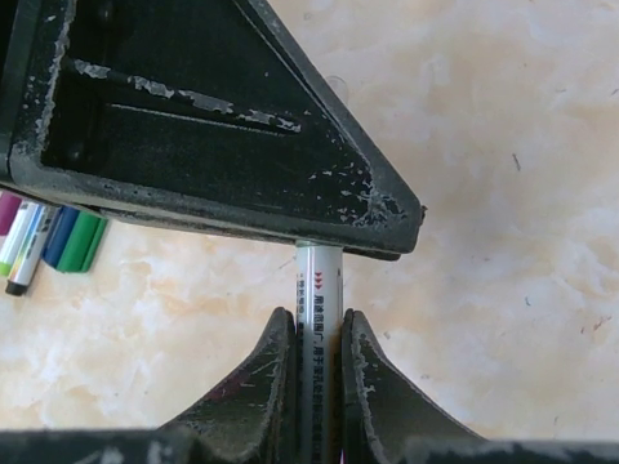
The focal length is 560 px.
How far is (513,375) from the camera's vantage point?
0.20 metres

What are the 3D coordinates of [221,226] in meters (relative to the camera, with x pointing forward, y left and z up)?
(0.125, 0.019, 0.001)

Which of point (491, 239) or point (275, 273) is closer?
point (491, 239)

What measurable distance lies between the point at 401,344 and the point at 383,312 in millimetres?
15

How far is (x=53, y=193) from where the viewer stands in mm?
111

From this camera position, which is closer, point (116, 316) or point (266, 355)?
point (266, 355)

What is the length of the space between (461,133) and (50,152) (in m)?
0.17

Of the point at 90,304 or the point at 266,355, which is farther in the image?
the point at 90,304

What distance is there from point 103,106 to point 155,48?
1.7 cm

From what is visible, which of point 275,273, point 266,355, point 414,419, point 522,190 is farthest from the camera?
point 275,273

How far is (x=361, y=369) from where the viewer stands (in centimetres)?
10.1

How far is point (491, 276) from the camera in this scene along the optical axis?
0.683ft

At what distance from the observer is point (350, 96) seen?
254 mm

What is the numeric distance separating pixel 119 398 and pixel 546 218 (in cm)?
21.1

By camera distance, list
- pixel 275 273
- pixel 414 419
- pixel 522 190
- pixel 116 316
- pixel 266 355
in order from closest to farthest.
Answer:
pixel 414 419 < pixel 266 355 < pixel 522 190 < pixel 275 273 < pixel 116 316

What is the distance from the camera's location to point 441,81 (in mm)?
236

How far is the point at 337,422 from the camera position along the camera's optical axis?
7.8 cm

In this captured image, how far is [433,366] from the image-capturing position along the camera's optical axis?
0.688 ft

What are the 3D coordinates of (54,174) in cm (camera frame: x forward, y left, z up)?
(10.7, 4.7, 1.1)

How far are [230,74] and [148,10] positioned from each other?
0.02 meters

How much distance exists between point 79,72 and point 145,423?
197 millimetres

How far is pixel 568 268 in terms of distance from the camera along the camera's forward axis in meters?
0.20

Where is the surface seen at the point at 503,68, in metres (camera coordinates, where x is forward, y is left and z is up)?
(0.225, -0.080, 0.067)
